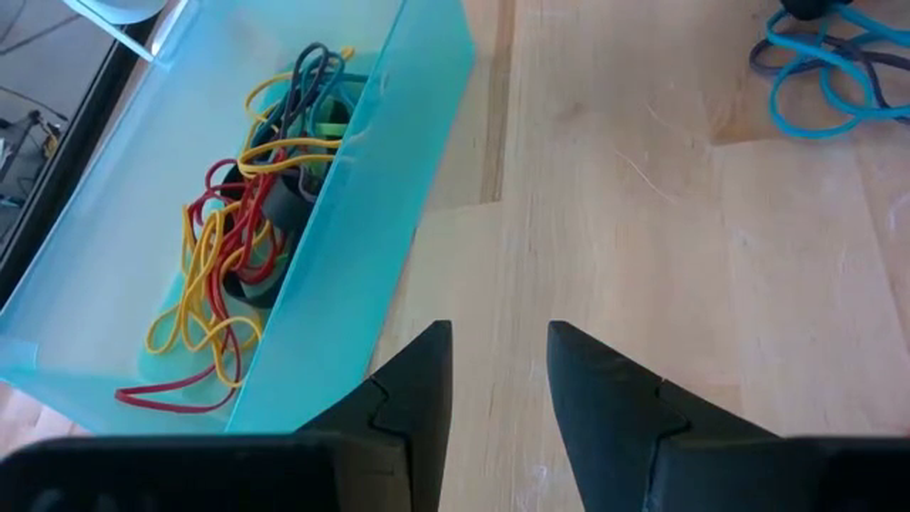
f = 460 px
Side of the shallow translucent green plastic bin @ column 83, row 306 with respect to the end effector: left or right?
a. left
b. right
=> a
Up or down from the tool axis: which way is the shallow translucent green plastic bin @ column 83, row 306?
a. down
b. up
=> a
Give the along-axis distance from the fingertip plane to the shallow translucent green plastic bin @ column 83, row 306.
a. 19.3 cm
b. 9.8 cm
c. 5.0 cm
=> a
